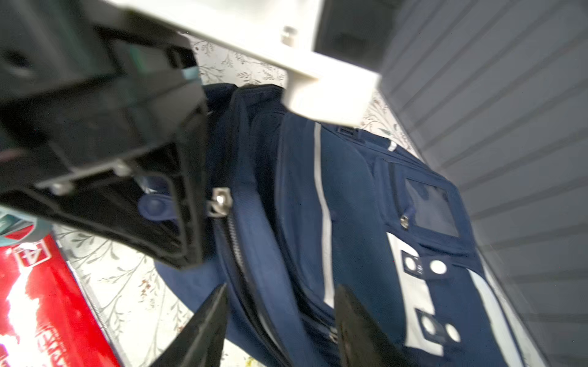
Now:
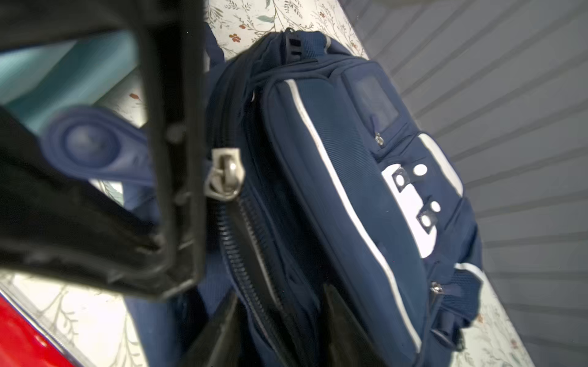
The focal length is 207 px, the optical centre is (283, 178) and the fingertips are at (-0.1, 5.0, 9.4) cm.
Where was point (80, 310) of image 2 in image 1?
[126, 312]
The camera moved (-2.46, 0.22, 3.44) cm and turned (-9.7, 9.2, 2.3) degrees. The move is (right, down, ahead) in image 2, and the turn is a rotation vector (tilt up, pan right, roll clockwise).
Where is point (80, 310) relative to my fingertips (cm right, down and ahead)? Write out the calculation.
Match in image 1: (126, 312)
Lens distortion: small
With the camera's turn undone = (126, 312) rotated by (9.7, -9.2, -2.3) degrees = (91, 288)
Shift in y = 288 - 310 = -22 px
Pixels from centre = 288 - 178 = 110 px
Depth = (focal length × move down - pixels from centre × move ahead) / shift = (207 × 0.22 - 110 × 3.44) / (-22) = (45.54 - 378.4) / (-22) = -332.86 / (-22) = 15.1 cm
Right of the camera ≈ -14.9 cm
Down from the camera ≈ 9.1 cm
Offset = (right, down, depth) - fingertips = (-14.9, 9.1, 15.1) - (-0.1, 5.0, 9.4) = (-14.8, 4.1, 5.7) cm
If I closed now, would that point be between the fingertips? no
